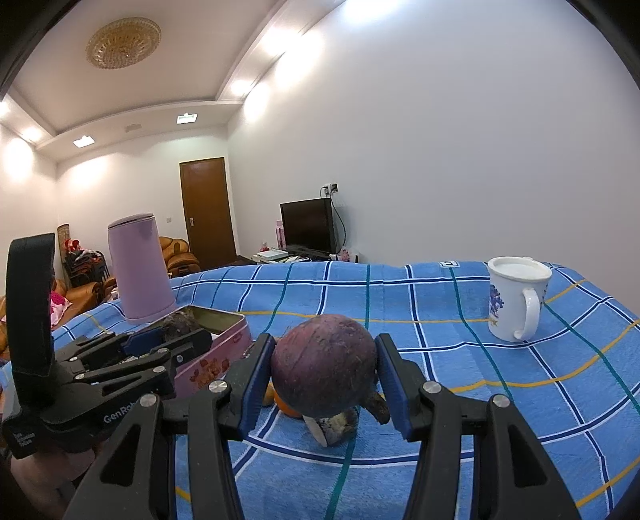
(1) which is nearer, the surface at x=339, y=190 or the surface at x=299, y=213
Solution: In the depth comparison of the surface at x=339, y=190 and the surface at x=299, y=213, the closer one is the surface at x=339, y=190.
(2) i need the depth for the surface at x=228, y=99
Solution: The camera sees the surface at x=228, y=99 at a depth of 2.86 m.
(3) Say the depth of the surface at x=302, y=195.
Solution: From the viewpoint of this photo, the surface at x=302, y=195 is 2.28 m away.
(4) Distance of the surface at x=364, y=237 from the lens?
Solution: The surface at x=364, y=237 lies at roughly 1.77 m from the camera.
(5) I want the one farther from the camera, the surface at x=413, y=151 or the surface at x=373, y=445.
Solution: Checking the surface at x=413, y=151 against the surface at x=373, y=445, the farther from the camera turns out to be the surface at x=413, y=151.
